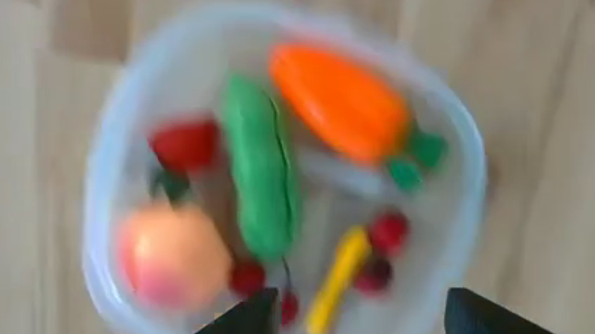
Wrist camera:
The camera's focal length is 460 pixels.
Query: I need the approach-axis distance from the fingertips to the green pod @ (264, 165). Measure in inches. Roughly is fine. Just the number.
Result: 4
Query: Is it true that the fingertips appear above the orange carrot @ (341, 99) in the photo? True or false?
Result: False.
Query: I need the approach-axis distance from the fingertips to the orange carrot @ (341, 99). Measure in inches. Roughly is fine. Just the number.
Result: 4
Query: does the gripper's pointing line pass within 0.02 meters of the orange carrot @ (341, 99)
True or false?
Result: False.
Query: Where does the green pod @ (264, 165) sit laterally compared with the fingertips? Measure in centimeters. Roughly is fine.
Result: left by 4
